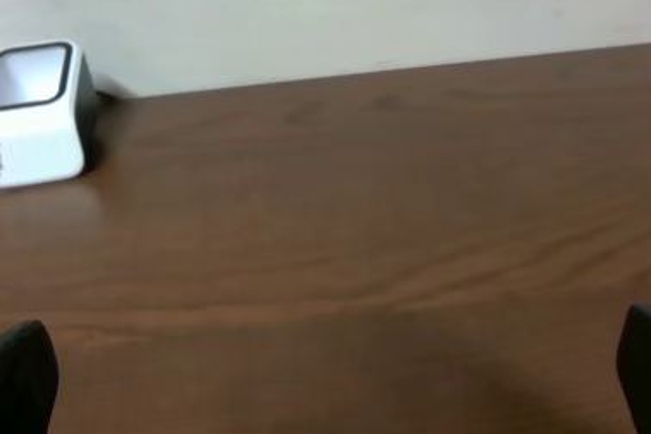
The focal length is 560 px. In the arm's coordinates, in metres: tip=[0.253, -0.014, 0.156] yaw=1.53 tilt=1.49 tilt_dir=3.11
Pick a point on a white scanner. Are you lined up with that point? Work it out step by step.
White scanner: at (31, 114)
Going straight down, the gripper lands: below the picture
Offset right in the picture ≈ -0.246 m
Offset up in the picture ≈ 0.336 m
Picture right, in the arm's axes = (cos(yaw), sin(yaw)) = (cos(1.53), sin(1.53)) = (0.041, 0.999)
Picture up, in the arm's axes = (-sin(yaw), cos(yaw)) = (-0.999, 0.041)
Move = offset right · picture right + offset up · picture up = -0.246 · (0.041, 0.999) + 0.336 · (-0.999, 0.041) = (-0.346, -0.232) m
New position = tip + move = (0.253, -0.014) + (-0.346, -0.232) = (-0.093, -0.246) m
Length of the move = √((-0.346)² + (-0.232)²) = 0.417 m
Lined up (within 0.02 m)? 0.417 ≥ 0.02, so no
